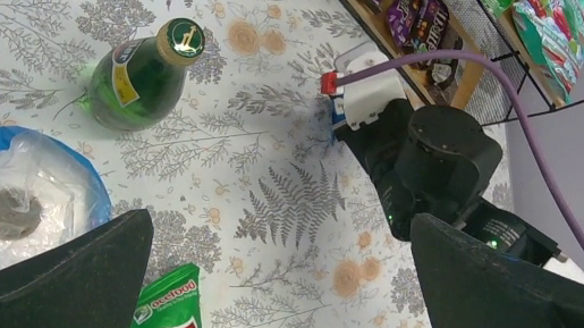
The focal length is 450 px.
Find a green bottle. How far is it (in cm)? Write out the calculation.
Position in the image: (137, 83)
Edges: (131, 39), (168, 113)
Apparent size = sqrt((168 - 131)^2 + (113 - 39)^2) = 83 px
Real size ≈ 6.3 cm
Distance = focal length * real size / apparent size = 450 * 6.3 / 83 = 34.2 cm
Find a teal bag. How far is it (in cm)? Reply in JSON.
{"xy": [558, 18], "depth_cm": 50.2}
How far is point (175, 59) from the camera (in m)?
0.270
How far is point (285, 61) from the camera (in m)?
0.535
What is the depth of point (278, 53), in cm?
53.0
